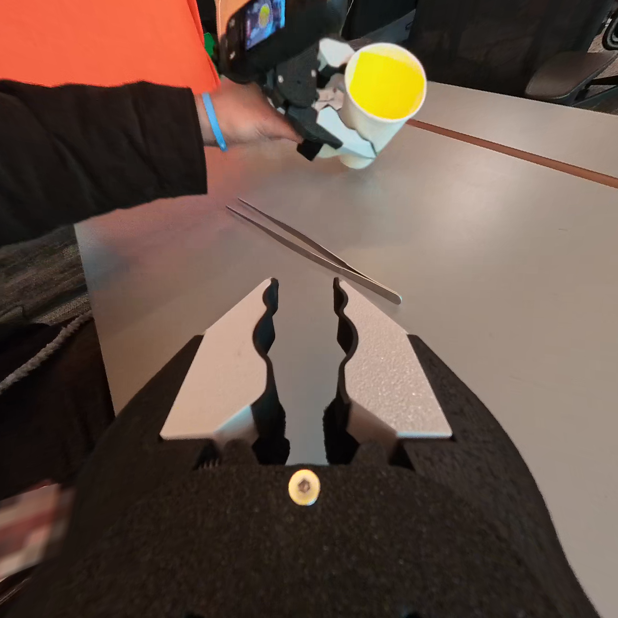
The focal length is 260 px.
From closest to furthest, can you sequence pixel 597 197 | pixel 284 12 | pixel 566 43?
1. pixel 284 12
2. pixel 597 197
3. pixel 566 43

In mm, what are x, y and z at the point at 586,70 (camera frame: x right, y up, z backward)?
(488, 419, -456)

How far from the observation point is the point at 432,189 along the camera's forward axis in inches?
14.00

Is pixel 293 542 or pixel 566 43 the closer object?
pixel 293 542

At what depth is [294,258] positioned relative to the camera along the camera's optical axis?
1.051ft

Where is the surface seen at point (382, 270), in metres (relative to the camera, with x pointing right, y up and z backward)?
(0.081, 0.043, -0.288)

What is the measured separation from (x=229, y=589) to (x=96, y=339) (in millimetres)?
404

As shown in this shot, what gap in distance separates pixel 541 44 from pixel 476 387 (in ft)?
2.98

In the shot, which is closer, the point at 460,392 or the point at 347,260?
the point at 460,392

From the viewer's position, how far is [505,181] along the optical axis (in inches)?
13.41

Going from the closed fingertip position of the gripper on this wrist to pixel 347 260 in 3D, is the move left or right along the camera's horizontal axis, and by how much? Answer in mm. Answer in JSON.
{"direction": "right", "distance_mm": 46}

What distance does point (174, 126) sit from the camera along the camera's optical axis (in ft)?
0.90

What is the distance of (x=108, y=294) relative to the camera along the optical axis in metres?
0.33

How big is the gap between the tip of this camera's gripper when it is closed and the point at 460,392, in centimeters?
9.8

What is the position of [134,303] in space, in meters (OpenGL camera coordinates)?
(-0.214, 0.007, -0.318)

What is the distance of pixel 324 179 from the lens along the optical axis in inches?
16.16

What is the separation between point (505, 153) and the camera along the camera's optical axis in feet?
1.24

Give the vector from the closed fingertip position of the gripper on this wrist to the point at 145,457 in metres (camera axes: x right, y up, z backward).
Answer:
(-0.036, -0.048, 0.094)

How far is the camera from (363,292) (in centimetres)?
27.7

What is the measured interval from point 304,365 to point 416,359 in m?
0.16

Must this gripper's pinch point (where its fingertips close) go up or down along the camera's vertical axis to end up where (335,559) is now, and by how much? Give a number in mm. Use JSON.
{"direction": "down", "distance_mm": 55}

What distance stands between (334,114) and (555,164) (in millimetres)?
307

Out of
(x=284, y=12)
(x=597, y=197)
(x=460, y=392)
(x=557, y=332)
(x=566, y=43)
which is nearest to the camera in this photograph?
(x=460, y=392)

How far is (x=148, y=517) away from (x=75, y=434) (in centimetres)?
32.4

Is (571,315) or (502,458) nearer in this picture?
(502,458)

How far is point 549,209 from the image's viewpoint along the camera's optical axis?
302 mm

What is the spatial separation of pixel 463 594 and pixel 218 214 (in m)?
0.44
